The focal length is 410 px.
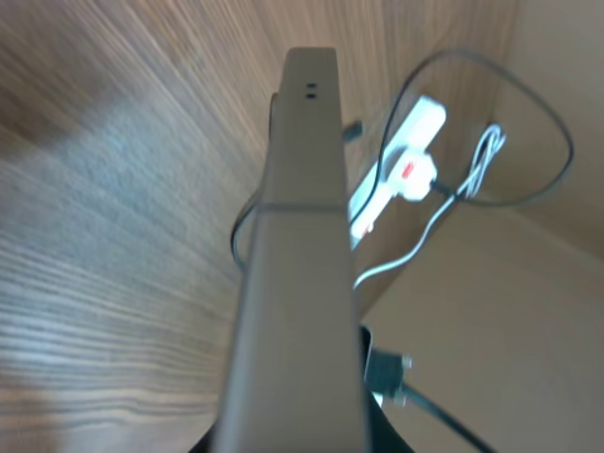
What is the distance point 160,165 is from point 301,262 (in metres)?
0.197

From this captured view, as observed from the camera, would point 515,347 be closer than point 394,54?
No

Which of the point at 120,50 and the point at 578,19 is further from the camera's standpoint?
the point at 578,19

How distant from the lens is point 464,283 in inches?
34.04

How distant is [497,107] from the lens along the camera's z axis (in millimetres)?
691

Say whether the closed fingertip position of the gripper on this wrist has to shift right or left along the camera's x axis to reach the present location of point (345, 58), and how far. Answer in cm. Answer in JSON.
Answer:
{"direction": "right", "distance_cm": 3.6}

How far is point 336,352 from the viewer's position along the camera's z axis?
0.199ft

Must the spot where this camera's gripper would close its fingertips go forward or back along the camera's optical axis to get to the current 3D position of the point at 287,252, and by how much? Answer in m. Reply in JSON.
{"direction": "back", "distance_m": 0.021}

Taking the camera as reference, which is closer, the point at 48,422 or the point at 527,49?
the point at 48,422

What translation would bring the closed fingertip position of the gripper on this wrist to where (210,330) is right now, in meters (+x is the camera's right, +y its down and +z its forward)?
(-0.091, 0.071, 0.318)

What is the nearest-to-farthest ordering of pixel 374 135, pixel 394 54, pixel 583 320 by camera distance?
pixel 394 54, pixel 374 135, pixel 583 320

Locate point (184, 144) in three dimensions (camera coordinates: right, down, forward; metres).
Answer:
(-0.072, -0.051, 0.250)

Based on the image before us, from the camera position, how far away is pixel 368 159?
17.90 inches

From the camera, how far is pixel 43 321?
0.811ft

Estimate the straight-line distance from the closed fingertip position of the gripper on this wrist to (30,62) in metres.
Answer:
0.165

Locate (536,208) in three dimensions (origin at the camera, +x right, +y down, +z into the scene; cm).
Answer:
(48.5, -3.8, 84.2)

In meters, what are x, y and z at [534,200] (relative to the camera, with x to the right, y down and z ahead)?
(0.473, -0.053, 0.830)

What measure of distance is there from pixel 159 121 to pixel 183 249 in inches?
4.39

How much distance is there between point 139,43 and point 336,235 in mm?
169

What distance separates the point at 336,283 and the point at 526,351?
0.868 meters

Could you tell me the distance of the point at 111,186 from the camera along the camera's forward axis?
228mm

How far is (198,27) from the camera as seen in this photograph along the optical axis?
0.212 metres

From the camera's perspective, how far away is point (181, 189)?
0.885 feet

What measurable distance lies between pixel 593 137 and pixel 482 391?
0.491 m

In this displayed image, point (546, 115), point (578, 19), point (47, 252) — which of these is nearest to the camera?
point (47, 252)

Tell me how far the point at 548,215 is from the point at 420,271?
0.915 feet

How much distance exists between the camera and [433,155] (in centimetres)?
61.2
